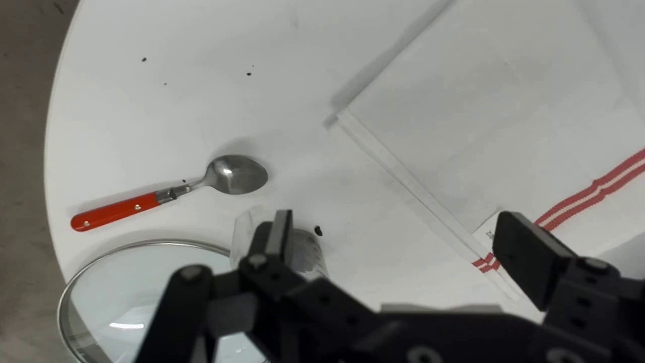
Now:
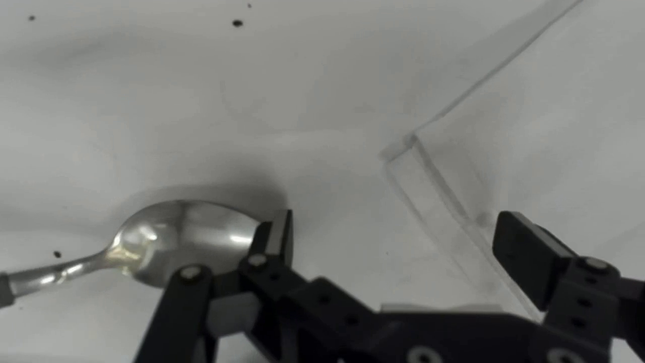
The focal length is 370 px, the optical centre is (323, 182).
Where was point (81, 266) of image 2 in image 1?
[196, 184]
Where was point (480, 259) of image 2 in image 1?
[389, 171]
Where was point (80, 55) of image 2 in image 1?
[189, 95]
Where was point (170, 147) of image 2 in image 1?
[230, 130]
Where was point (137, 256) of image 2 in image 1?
[223, 180]
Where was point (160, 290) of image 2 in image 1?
[232, 195]
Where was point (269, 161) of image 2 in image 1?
[275, 132]
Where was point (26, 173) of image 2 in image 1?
[171, 147]
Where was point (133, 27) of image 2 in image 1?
[209, 81]
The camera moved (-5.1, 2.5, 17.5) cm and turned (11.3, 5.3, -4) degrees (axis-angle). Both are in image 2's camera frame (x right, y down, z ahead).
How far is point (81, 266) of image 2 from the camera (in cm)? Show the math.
Match in image 1: (196, 184)
Lens distortion: small
Without the rotation = (196, 184) rotated by (-11.3, -5.3, 4) degrees = (151, 249)
Parallax in x = 151 − 81 = 70 px
Pixels from centre = 151 − 323 = -172 px
Depth = (focal length × move right − pixels from centre × move ahead) / parallax = (370 × (-5.1) − (-172) × 17.5) / 70 = (-1887 − (-3010)) / 70 = 1123 / 70 = 16.0 cm
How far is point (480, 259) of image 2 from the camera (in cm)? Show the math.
Match in image 1: (389, 171)
Lens distortion: small
Without the rotation = (389, 171) rotated by (-11.3, -5.3, 4) degrees = (353, 248)
Parallax in x = 353 − 480 = -127 px
Pixels from centre = 353 − 323 = 30 px
Depth = (focal length × move right − pixels from centre × move ahead) / parallax = (370 × (-5.1) − 30 × 17.5) / (-127) = (-1887 − 525) / (-127) = -2412 / (-127) = 19.0 cm
